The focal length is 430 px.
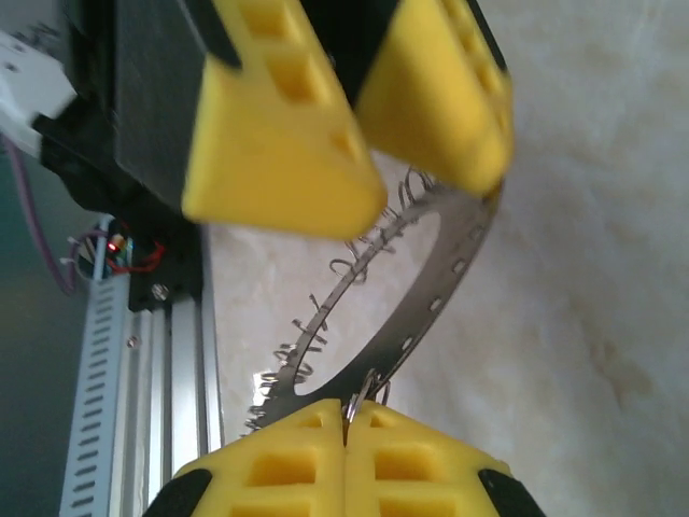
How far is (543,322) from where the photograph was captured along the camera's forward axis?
30.3 centimetres

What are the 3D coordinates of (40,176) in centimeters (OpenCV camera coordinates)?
(-39.1, -11.2, 53.7)

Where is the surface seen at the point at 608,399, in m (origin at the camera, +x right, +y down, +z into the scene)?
(0.169, 0.087, 0.269)

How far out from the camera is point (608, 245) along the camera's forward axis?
12.70 inches

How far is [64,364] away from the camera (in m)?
0.377

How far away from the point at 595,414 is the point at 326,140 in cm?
27.6

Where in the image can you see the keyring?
[458,268]

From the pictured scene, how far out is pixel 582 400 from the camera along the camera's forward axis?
0.891ft

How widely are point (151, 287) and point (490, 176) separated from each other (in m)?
0.356

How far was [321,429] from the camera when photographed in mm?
77

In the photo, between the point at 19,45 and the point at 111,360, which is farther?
the point at 111,360

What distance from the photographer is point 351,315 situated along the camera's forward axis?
0.340 metres

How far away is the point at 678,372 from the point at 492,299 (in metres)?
0.122

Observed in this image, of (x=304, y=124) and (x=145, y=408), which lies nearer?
(x=304, y=124)

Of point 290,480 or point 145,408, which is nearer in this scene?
point 290,480

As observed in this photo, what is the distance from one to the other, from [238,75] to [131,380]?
351mm

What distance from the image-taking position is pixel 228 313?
0.367 meters

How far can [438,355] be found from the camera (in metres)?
0.308
